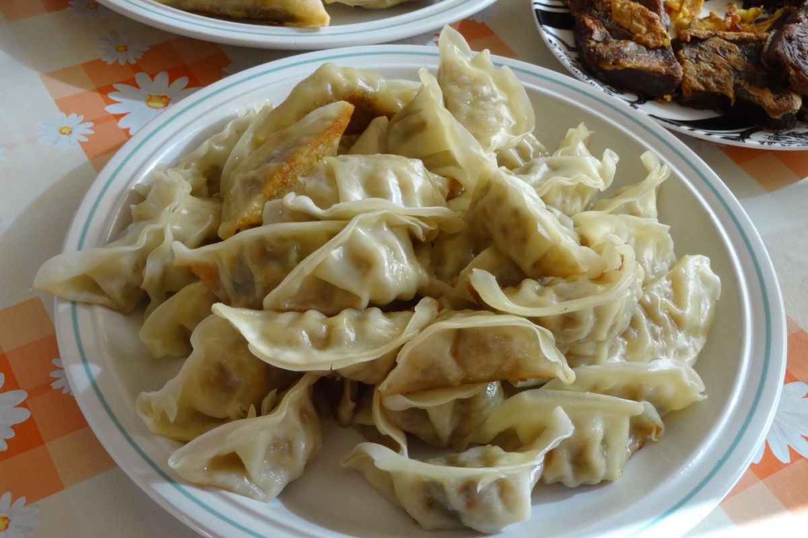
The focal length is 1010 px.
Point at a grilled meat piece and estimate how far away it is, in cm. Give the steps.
Pixel: (732, 78)
Opposite edges: (678, 41), (796, 118)
Size in the image = √((796 − 678)² + (118 − 41)²) = 141 px
Actual size ≈ 7.4 cm
Distance from the camera = focal length × actual size ÷ size in the image = 1010 × 7.4 ÷ 141 = 53.0 cm
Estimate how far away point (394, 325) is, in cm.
36.1
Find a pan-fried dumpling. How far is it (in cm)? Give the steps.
Pixel: (463, 480)
Opposite edges: (343, 465), (571, 433)
Size in the image = √((571 − 343)² + (465 − 433)²) = 230 px
Actual size ≈ 7.9 cm
Distance from the camera = focal length × actual size ÷ size in the image = 1010 × 7.9 ÷ 230 = 34.7 cm
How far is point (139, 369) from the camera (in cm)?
37.7
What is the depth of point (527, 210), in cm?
37.6
